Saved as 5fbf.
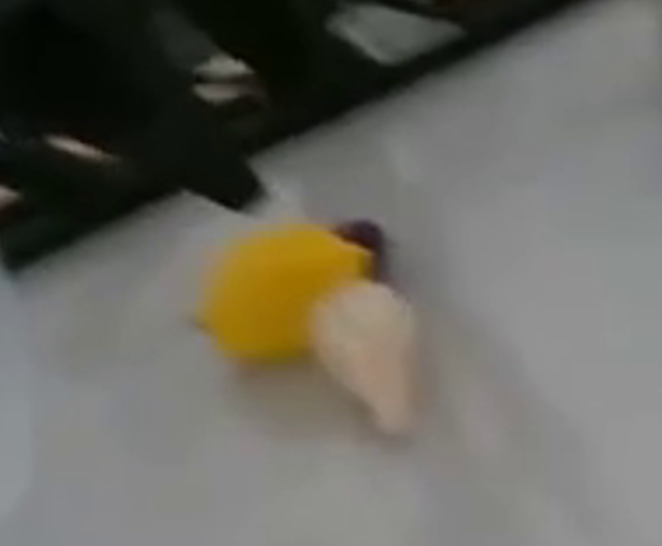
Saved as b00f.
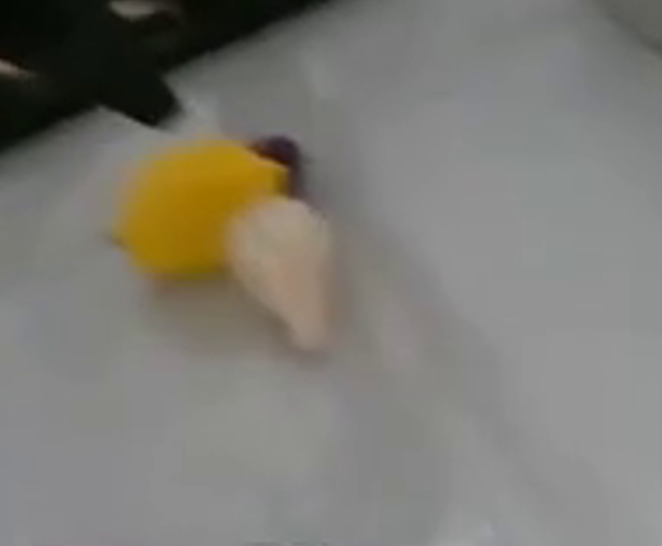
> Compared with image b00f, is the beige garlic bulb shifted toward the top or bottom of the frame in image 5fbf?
bottom
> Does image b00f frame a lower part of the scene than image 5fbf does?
yes
